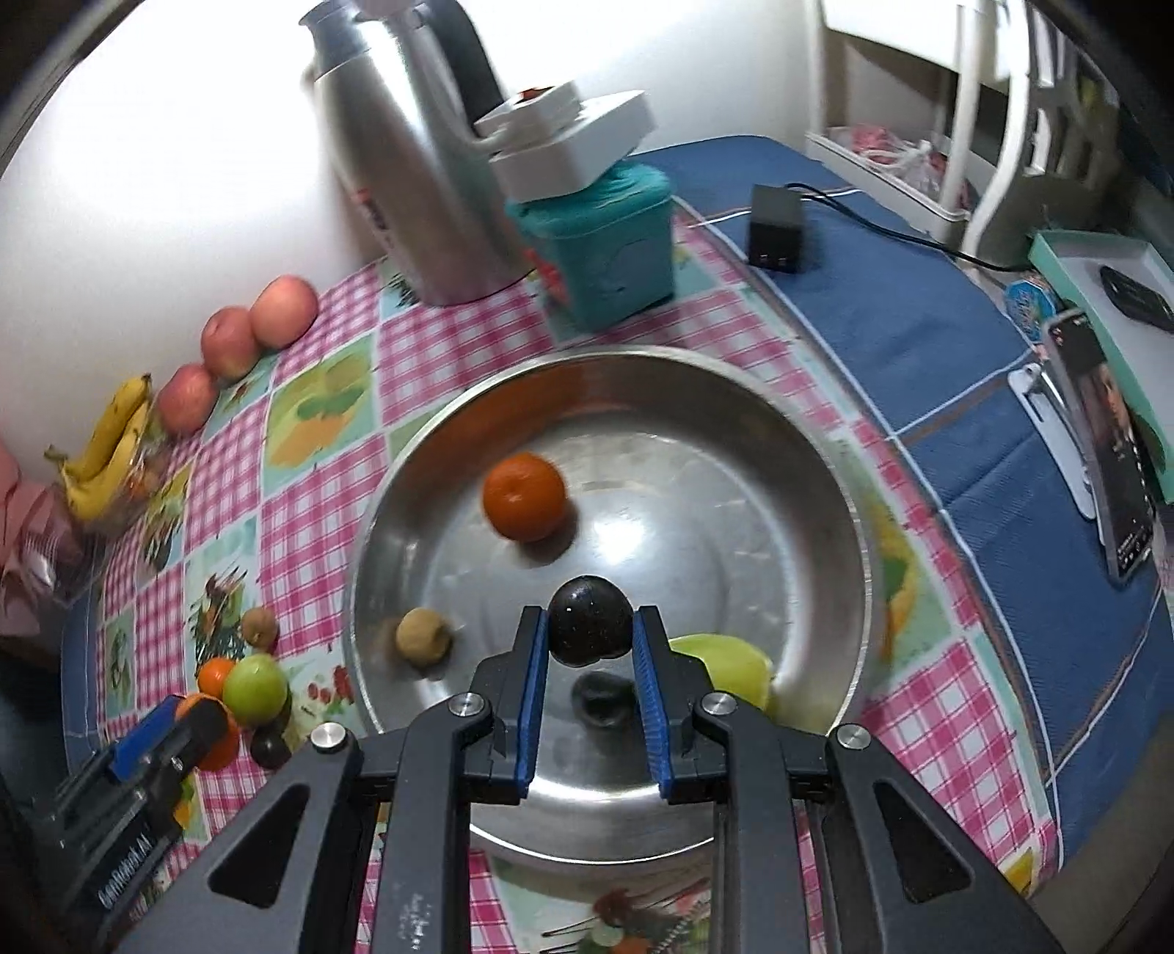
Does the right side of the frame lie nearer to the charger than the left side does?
Yes

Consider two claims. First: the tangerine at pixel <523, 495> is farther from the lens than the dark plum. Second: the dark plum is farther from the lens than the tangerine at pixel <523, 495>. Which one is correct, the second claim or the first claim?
The first claim

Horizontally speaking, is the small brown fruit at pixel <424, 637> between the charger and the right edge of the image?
No

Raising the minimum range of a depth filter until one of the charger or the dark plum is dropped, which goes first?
The dark plum

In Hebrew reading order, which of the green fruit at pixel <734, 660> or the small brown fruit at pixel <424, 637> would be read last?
The small brown fruit

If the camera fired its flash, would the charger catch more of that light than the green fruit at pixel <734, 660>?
No

